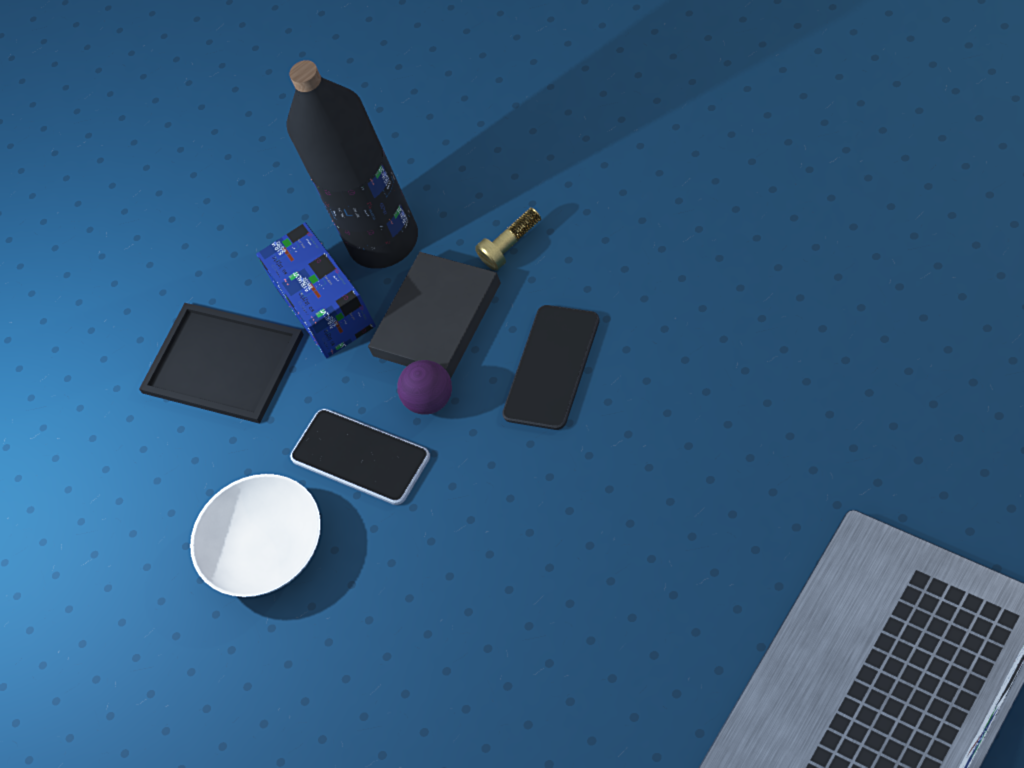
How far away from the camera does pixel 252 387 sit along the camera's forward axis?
7.501 ft

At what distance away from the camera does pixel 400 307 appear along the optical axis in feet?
7.458

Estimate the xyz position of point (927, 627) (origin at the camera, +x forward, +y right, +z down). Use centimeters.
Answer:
(194.8, 40.9, 24.0)

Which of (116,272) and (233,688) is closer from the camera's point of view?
(233,688)

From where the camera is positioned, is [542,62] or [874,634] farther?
[542,62]

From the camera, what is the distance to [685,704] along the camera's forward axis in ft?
6.479

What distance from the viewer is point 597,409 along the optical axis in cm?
217.3

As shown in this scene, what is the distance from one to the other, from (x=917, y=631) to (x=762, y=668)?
0.156 metres

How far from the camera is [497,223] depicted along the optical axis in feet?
7.657

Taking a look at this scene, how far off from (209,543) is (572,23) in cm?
80.3

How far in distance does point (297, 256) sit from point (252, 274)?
4.41 inches

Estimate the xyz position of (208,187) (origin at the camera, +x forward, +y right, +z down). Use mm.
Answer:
(2461, -377, -244)

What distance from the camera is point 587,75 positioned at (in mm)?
2420

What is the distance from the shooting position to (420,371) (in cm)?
217.6

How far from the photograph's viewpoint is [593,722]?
6.517 ft

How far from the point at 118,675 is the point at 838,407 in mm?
825

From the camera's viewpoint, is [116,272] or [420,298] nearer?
[420,298]

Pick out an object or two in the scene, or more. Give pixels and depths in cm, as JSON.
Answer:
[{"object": "bolt", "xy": [506, 240], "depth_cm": 228.4}]
